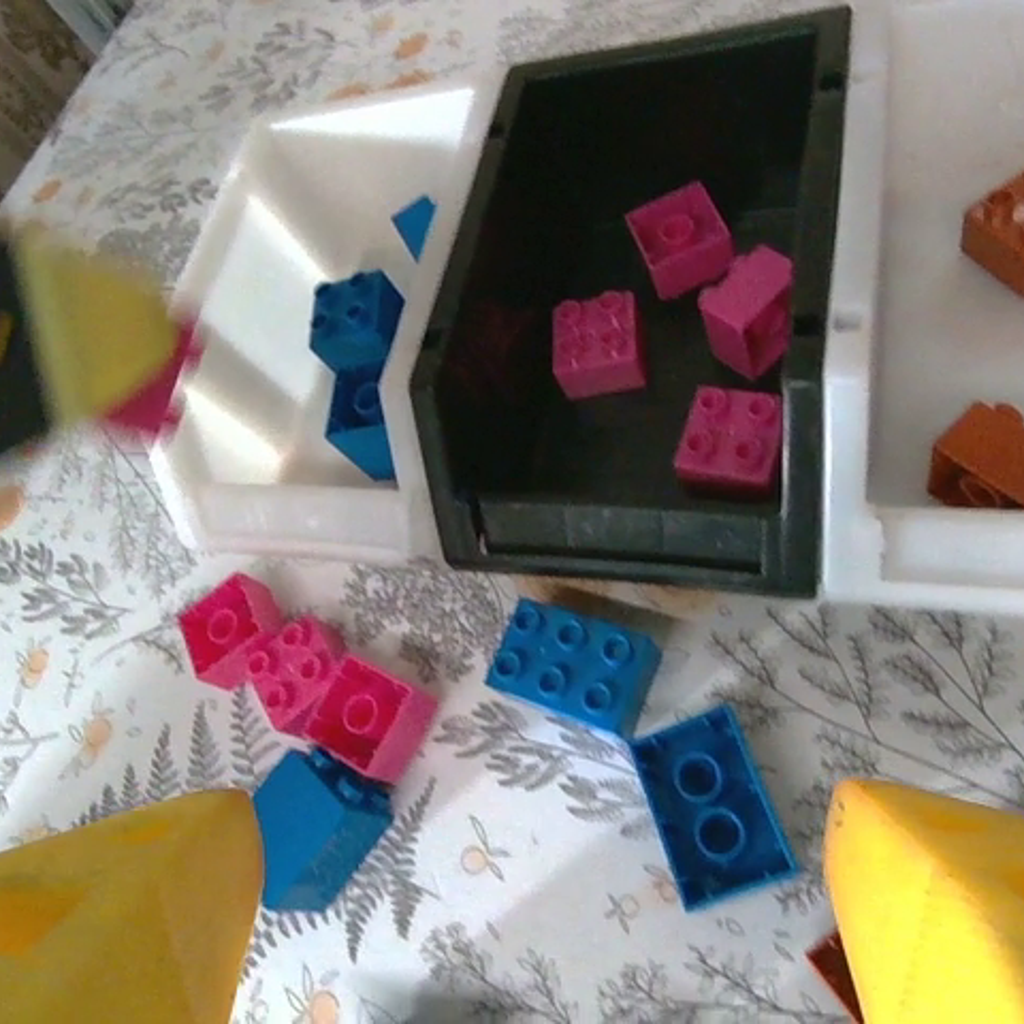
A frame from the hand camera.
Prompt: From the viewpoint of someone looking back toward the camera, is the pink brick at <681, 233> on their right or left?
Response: Left.

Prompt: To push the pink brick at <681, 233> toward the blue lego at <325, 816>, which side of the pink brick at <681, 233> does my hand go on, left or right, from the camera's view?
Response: Right.

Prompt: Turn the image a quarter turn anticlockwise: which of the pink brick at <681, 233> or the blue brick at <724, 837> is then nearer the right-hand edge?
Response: The blue brick.

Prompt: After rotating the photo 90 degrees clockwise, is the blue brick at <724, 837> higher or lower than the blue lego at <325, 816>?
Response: Lower.

